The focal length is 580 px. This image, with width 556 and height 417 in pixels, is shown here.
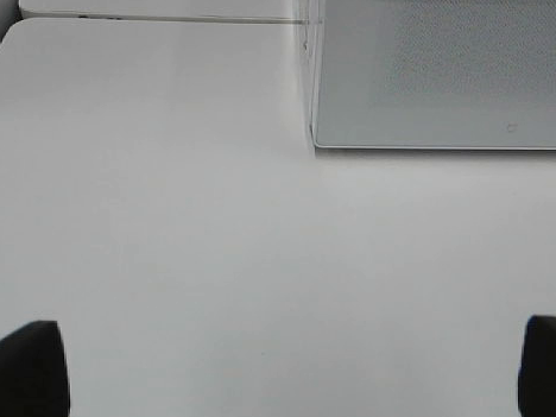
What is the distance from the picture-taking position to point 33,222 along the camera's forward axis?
1.554 feet

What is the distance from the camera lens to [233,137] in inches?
21.19

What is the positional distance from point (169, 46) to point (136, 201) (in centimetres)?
23.0

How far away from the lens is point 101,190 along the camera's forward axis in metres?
0.495

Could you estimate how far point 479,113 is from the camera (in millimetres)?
474

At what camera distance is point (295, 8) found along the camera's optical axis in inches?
27.17

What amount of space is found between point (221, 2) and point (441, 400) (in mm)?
528

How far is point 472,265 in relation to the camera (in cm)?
42.9

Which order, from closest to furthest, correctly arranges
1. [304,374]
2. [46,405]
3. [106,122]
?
[46,405], [304,374], [106,122]

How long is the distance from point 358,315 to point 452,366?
0.227 feet

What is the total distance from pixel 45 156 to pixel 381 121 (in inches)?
11.59

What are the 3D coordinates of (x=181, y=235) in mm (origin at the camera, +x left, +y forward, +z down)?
(75, 460, 21)

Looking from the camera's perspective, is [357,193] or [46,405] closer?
[46,405]

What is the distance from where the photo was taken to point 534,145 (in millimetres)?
496

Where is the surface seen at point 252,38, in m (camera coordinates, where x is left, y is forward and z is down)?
(0.028, 0.650, -0.188)

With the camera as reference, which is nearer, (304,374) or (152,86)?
(304,374)

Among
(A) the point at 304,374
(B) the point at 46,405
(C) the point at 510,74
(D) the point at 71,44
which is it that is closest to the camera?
(B) the point at 46,405

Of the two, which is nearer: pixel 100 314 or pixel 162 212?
pixel 100 314

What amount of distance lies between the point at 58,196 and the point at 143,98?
14.2cm

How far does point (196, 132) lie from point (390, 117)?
17.9 cm

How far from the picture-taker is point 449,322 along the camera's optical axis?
0.397m

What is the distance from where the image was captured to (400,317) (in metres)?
0.402

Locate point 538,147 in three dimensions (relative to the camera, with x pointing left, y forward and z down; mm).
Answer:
(-223, 497, -52)
